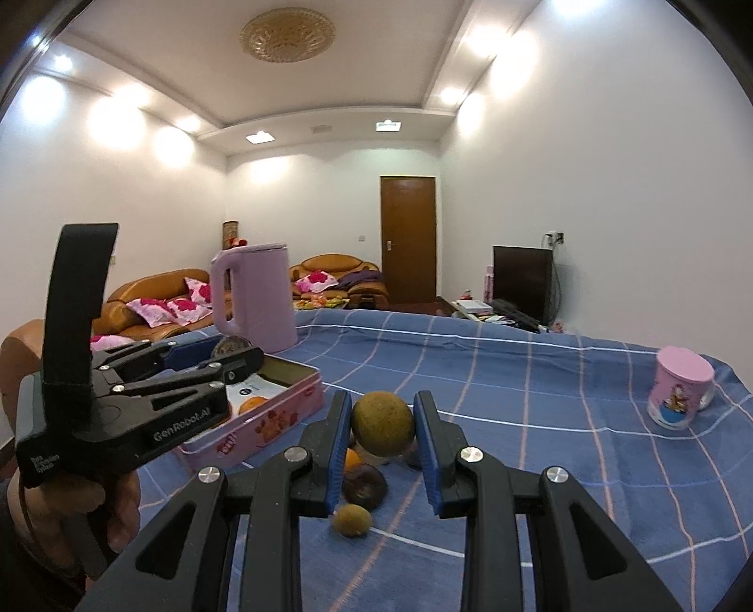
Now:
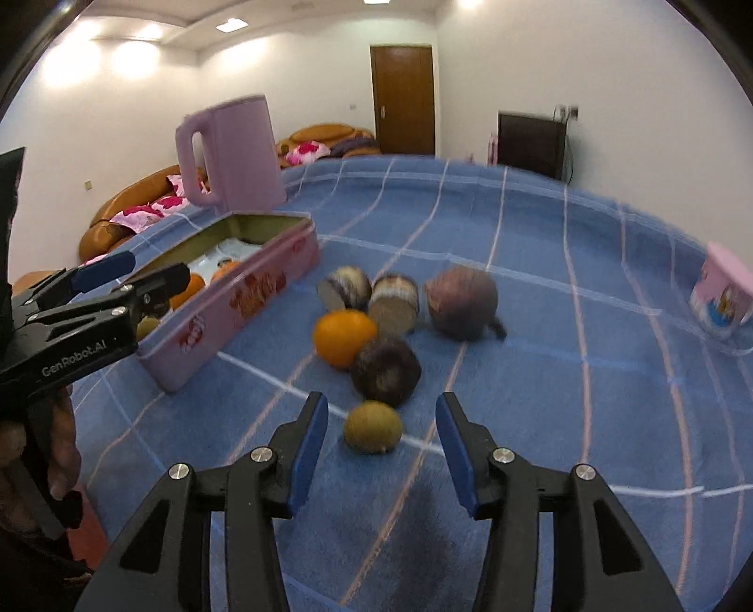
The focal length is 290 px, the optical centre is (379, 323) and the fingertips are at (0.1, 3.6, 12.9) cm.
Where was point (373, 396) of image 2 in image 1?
[354, 501]
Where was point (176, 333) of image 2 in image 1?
[215, 442]
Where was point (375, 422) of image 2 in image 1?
[355, 514]
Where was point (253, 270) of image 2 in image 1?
[274, 408]
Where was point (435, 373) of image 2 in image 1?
[399, 490]
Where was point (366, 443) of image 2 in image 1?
[347, 528]
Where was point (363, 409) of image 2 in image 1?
[347, 507]
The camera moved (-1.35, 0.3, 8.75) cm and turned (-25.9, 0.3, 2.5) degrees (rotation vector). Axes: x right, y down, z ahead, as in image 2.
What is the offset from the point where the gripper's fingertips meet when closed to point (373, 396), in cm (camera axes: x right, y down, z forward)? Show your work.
In image 1: (354, 501)
Lens distortion: too large to triangulate
Depth by eye ≈ 14.5 cm
Right of the camera = (x − centre x) × depth ÷ focal length = (373 − 379) × 14.5 ÷ 290 = -0.3 cm
Down from the camera = (y − centre y) × depth ÷ focal length = (396 − 323) × 14.5 ÷ 290 = 3.6 cm
Offset = (right, down, depth) − fingertips = (-0.3, 3.6, 14.5) − (0.1, 3.6, 12.9) = (-0.4, 0.0, 1.6) cm
Between the fingers? no
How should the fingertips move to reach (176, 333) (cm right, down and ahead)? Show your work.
In image 1: (215, 442)
Lens distortion: too large to triangulate
Depth by eye ≈ 15.8 cm
Right of the camera ≈ -13.6 cm
Down from the camera ≈ 0.6 cm
Offset = (right, down, depth) − fingertips = (-13.6, 0.6, 15.8) − (0.1, 3.6, 12.9) = (-13.7, -3.0, 2.9) cm
Between the fingers? no
